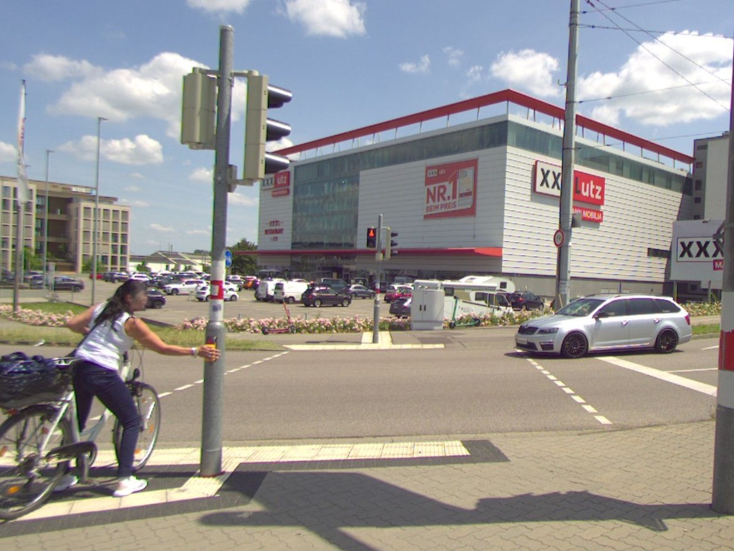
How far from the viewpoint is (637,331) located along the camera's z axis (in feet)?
45.5

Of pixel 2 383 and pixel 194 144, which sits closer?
pixel 2 383

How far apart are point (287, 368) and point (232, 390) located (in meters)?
2.93

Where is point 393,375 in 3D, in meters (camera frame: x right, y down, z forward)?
(0.49, 1.70, 10.77)

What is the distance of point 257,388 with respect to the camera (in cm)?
962

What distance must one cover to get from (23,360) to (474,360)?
9983 mm

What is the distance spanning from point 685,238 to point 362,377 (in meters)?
39.2

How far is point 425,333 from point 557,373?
8634mm

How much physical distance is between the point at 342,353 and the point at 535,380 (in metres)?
6.23

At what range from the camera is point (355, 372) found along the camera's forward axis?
11.2 metres

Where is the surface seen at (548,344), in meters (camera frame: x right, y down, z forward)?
(4.15, 1.53, 13.55)

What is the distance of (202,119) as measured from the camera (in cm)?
510

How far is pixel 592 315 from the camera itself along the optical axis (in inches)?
536

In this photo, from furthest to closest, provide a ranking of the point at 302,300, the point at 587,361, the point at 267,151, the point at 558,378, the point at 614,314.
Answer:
the point at 302,300 → the point at 614,314 → the point at 587,361 → the point at 558,378 → the point at 267,151

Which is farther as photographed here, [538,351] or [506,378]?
[538,351]

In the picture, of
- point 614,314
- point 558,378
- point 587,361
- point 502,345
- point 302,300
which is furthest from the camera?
point 302,300

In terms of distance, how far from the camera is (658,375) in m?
10.2

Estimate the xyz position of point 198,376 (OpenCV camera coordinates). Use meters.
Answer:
(-2.91, 1.70, 11.03)

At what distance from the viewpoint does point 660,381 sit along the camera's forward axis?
9622 mm

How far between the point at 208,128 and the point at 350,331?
52.9 ft

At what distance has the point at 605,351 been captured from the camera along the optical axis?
14.3 m

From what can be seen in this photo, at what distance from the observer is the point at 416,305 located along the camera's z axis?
21355 mm

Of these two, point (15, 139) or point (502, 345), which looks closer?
point (502, 345)
